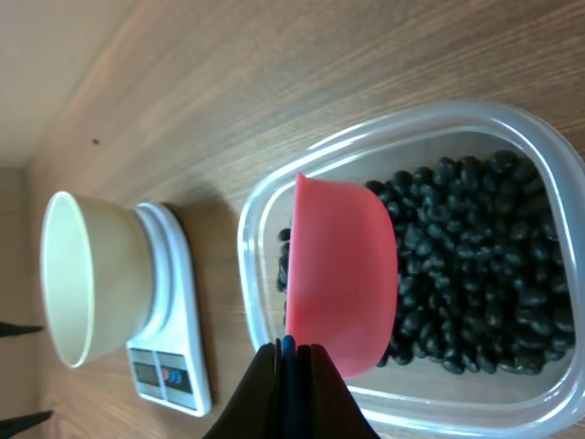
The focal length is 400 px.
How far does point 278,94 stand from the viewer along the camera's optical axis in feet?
0.991

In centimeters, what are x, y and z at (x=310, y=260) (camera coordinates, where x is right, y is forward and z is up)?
(0.5, 12.0, -1.2)

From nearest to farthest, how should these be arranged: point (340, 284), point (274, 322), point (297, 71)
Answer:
point (340, 284)
point (274, 322)
point (297, 71)

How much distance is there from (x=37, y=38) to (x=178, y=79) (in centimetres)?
27.6

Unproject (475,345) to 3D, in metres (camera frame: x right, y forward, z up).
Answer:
(0.077, 0.164, -0.053)

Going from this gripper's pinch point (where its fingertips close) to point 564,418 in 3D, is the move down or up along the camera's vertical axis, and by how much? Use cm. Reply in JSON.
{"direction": "down", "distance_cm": 2.2}

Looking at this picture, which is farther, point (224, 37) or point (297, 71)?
point (224, 37)

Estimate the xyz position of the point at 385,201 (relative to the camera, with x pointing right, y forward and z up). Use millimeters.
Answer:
(46, 195, 9)

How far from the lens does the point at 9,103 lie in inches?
27.25

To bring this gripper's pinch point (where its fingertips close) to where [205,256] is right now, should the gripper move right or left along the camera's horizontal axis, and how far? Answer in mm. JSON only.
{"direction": "left", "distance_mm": 84}

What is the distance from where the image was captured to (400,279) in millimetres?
192

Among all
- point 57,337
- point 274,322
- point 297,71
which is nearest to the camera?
point 274,322

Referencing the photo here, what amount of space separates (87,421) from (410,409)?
0.730m

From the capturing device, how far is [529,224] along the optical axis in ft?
0.493

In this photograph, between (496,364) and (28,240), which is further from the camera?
(28,240)

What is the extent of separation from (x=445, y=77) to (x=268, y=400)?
0.196m

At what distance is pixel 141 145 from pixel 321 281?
425mm

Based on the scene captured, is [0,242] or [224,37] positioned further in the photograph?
[0,242]

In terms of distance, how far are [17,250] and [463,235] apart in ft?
3.663

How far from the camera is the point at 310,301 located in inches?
4.63

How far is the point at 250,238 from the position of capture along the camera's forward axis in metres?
0.217

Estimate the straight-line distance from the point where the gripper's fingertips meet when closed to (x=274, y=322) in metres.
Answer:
0.123

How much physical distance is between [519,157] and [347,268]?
88 mm

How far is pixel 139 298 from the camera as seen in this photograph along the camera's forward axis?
35.7 cm

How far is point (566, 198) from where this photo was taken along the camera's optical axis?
11.0cm

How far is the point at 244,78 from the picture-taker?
1.088 ft

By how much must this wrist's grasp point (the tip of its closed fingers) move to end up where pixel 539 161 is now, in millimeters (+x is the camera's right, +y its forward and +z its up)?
(72, 19, 52)
